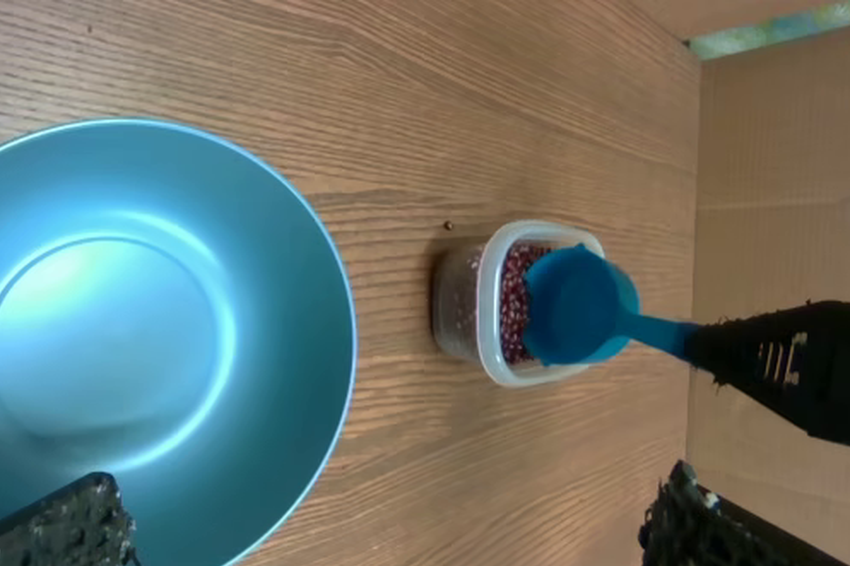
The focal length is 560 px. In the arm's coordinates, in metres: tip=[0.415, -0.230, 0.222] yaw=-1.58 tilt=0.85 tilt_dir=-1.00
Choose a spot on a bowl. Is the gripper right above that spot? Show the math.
Bowl: at (101, 310)
Going straight down, the gripper lands at: (79, 373)
Error right in the picture ~ 0.010 m
Error up in the picture ~ 0.027 m
Picture right, in the arm's axes = (cos(yaw), sin(yaw)) = (cos(-1.58), sin(-1.58)) = (-0.009, -1.000)
Picture up, in the arm's axes = (-sin(yaw), cos(yaw)) = (1.000, -0.009)
Move = error right * picture right + error up * picture up = 0.010 * (-0.009, -1.000) + 0.027 * (1.000, -0.009) = (0.027, -0.010) m
Target = tip + move = (0.415, -0.230) + (0.027, -0.010) = (0.442, -0.240) m
Length of the move = sqrt(0.027**2 + (-0.010)**2) = 0.029 m
Lined up (within 0.02 m)? 0.029 >= 0.02, so no
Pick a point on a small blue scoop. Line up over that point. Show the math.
Small blue scoop: at (589, 318)
Going straight down, the gripper lands at: (79, 373)
Error right in the picture ~ 0.306 m
Error up in the picture ~ 0.019 m
Picture right, in the arm's axes = (cos(yaw), sin(yaw)) = (cos(-1.58), sin(-1.58)) = (-0.009, -1.000)
Picture up, in the arm's axes = (-sin(yaw), cos(yaw)) = (1.000, -0.009)
Move = error right * picture right + error up * picture up = 0.306 * (-0.009, -1.000) + 0.019 * (1.000, -0.009) = (0.016, -0.306) m
Target = tip + move = (0.415, -0.230) + (0.016, -0.306) = (0.431, -0.536) m
Length of the move = sqrt(0.016**2 + (-0.306)**2) = 0.306 m
Lined up before moving (within 0.02 m)? 0.306 >= 0.02, so no
